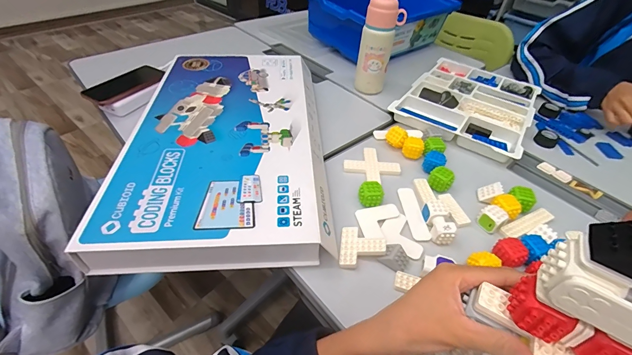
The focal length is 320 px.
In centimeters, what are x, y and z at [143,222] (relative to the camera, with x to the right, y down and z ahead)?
(-21.7, 5.7, 40.2)

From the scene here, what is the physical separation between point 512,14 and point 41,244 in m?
2.456

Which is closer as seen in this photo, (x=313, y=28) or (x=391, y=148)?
(x=391, y=148)

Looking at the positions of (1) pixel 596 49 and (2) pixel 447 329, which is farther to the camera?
(1) pixel 596 49

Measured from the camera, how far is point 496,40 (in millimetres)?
1166

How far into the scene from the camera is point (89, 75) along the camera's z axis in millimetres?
872

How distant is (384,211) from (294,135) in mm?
199

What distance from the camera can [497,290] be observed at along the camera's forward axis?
250mm

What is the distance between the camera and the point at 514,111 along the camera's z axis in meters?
0.732

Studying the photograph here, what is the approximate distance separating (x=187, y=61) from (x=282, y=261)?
20.95 inches

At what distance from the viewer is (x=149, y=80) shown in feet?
2.225

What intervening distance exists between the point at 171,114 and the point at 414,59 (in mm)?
747

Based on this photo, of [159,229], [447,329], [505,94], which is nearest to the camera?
[447,329]

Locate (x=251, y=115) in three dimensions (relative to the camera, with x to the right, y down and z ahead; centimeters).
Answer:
(-12.0, -11.5, 59.2)

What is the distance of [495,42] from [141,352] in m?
1.369

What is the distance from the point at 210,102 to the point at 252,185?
0.825ft

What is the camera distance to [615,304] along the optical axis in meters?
0.174

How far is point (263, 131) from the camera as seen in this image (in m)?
0.564

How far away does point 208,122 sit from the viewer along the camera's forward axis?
573mm

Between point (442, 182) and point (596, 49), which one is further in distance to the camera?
point (596, 49)

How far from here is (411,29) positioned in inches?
36.28

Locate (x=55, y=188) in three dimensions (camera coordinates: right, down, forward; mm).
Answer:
(-381, 17, 466)

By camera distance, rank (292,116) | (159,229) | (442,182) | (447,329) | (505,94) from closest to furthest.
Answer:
(447,329), (159,229), (442,182), (292,116), (505,94)
